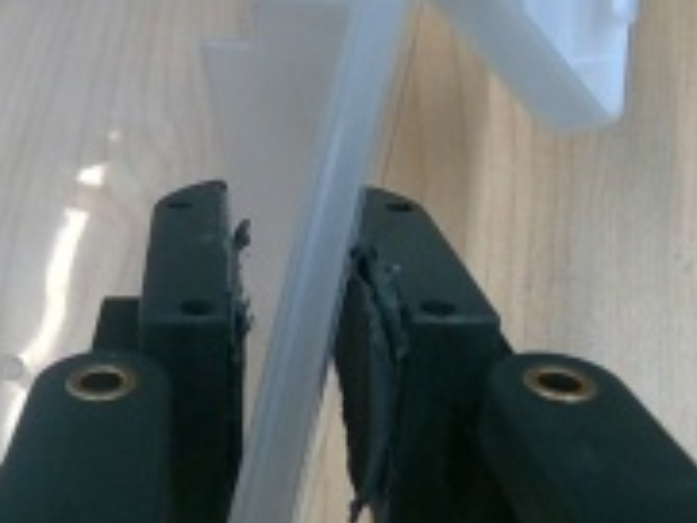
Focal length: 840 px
Need depth of point [32, 459] from the camera. Use centimetres.

6.3

the depth at point [456, 109]? Use centimetres.

21.2

Along the viewing direction, how far away is point [429, 132]? Use centimetres.

20.9

How far off is point [209, 336] from whoever took this picture? Use centimetres.

8.1

